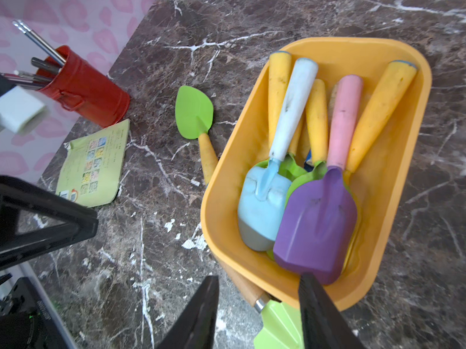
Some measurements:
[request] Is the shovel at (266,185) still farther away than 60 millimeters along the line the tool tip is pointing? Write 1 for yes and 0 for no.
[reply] 1
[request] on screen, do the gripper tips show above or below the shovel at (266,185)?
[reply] below
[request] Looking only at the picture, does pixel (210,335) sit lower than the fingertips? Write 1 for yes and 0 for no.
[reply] 1
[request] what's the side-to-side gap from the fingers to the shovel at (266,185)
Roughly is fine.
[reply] 11 millimeters to the right
